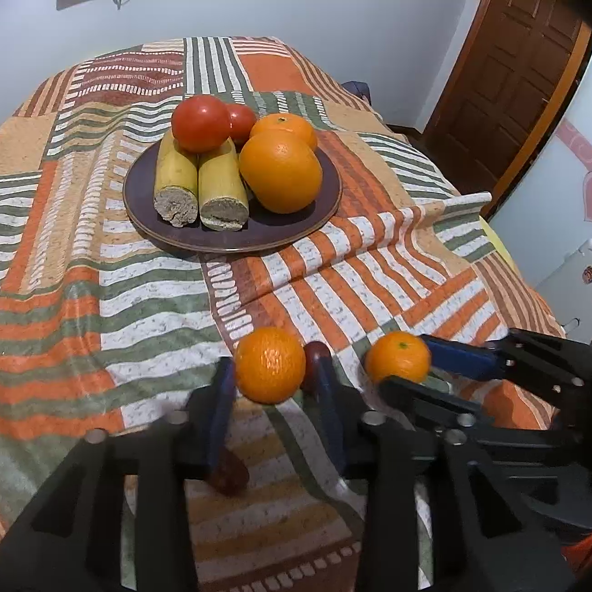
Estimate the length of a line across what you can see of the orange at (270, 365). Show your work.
Real span ≈ 3.7 cm
Opposite edges: (270, 327), (270, 404)
Apparent span = 404 - 327 = 77 px
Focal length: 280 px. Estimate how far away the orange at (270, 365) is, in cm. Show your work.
Depth = focal length × real span / apparent span = 280 × 3.7 / 77 = 13.5 cm
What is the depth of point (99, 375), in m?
0.130
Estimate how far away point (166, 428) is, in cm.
7.2
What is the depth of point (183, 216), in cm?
19.3
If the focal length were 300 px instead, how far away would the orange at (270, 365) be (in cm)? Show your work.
Depth = focal length × real span / apparent span = 300 × 3.7 / 77 = 14.4 cm
